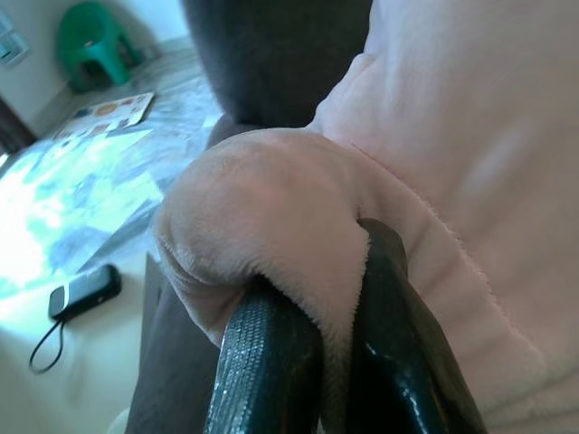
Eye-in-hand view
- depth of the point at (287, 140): 0.076 m
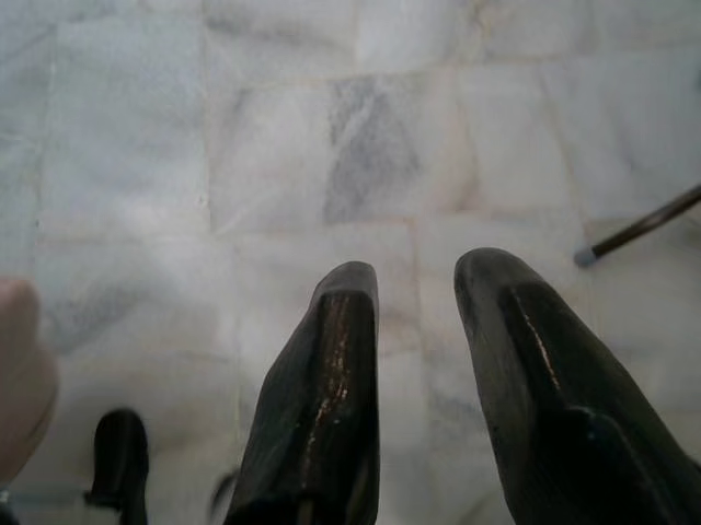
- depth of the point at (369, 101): 0.763 m
